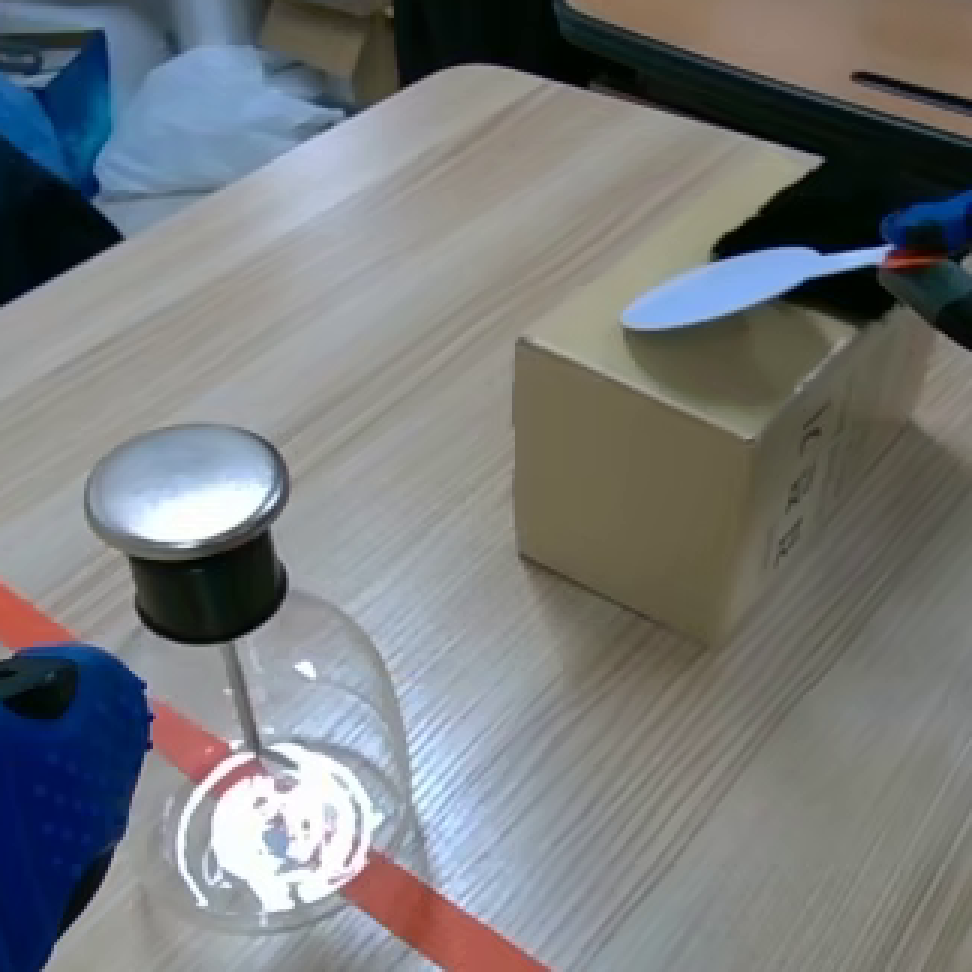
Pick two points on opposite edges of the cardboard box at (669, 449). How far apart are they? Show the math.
Physical size ≈ 14.6 cm
Edge pixels: (532, 560), (832, 318)
Apparent size = √((832 − 532)² + (560 − 318)²) = 385 px
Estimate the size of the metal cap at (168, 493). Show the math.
Physical size ≈ 4.8 cm
Edge pixels: (88, 493), (287, 493)
Apparent size = 287 − 88 = 199 px
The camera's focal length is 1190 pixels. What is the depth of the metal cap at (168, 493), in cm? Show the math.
Distance = focal length × physical size ÷ apparent size = 1190 × 4.8 ÷ 199 = 28.7 cm
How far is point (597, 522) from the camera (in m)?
0.45
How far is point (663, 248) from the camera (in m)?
0.45
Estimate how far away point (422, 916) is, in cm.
38.1
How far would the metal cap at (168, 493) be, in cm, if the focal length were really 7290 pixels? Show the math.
Distance = focal length × physical size ÷ apparent size = 7290 × 4.8 ÷ 199 = 175.8 cm
